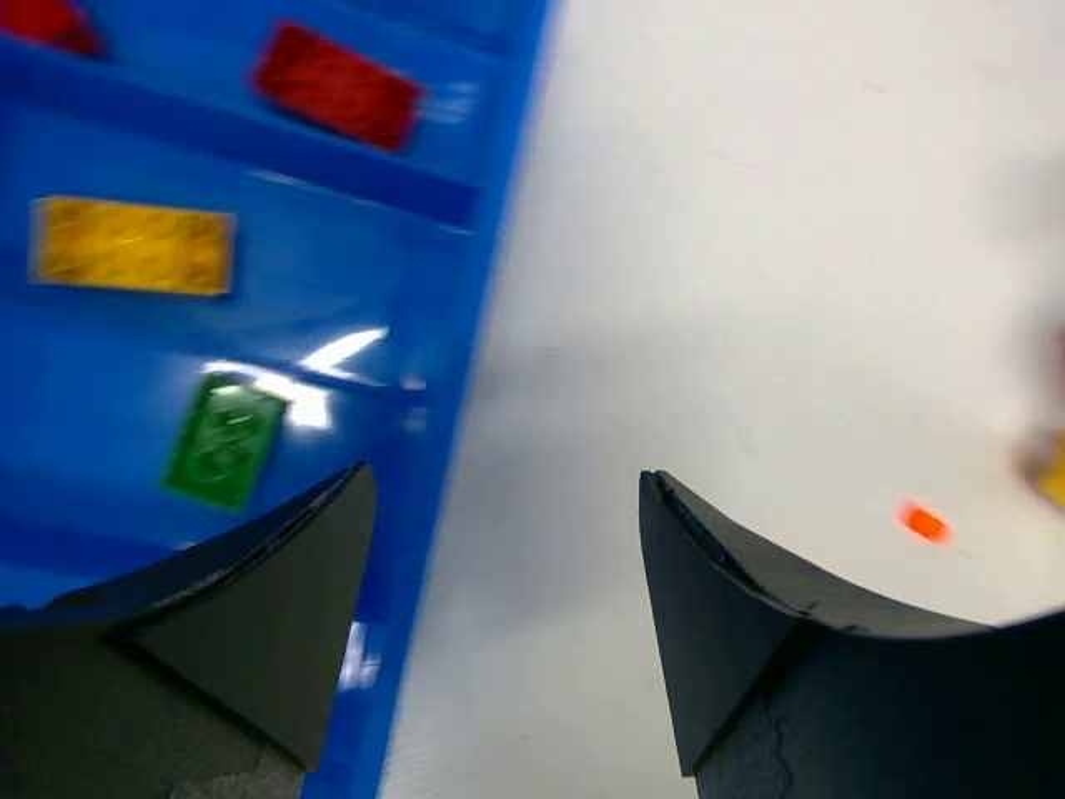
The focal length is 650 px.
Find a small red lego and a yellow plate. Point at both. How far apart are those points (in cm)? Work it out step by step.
Small red lego: pixel (312, 75), depth ≈ 26.4 cm
Yellow plate: pixel (90, 242), depth ≈ 24.1 cm
Gap across the image ≈ 10.5 cm
Depth gap = 26.4 − 24.1 = 2.3 cm
Distance = √(gap across the image² + depth gap²) = √(10.5² + 2.3²) = 10.7 cm
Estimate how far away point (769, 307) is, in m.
0.35
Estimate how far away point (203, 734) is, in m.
0.07
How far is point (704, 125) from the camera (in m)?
0.34
